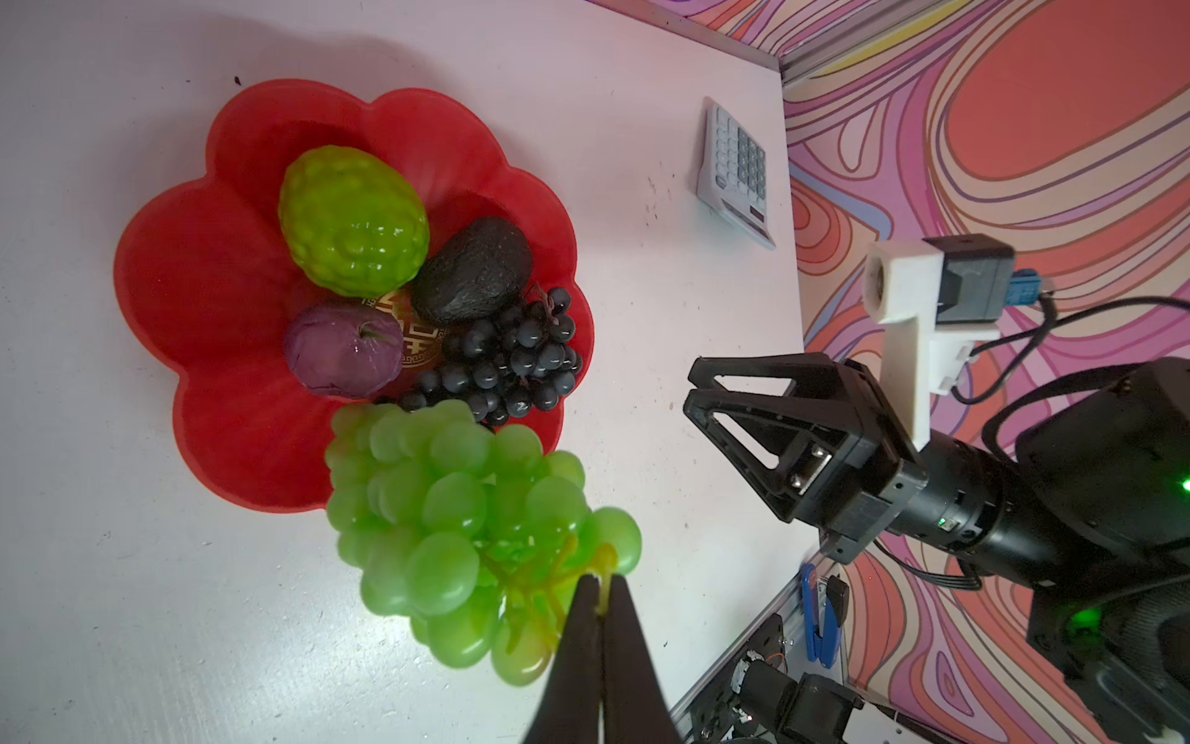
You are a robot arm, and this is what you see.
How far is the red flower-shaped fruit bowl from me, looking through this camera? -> 213mm.
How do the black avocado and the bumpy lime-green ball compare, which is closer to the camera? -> The bumpy lime-green ball.
